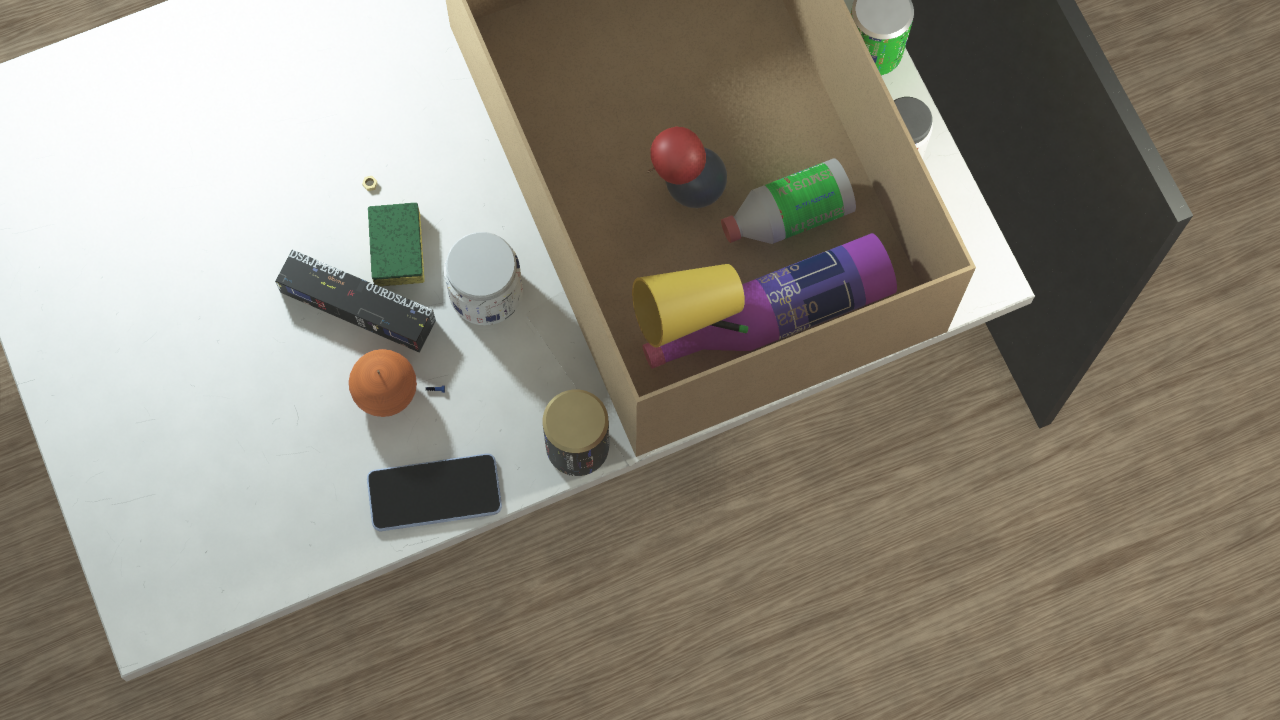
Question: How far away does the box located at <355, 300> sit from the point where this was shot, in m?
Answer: 2.48

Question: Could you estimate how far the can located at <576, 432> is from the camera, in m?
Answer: 2.36

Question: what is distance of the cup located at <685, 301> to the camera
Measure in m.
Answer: 2.35

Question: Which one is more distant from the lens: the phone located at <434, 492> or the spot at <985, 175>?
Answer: spot at <985, 175>

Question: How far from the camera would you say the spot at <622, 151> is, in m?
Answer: 2.58

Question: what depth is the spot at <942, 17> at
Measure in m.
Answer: 2.95

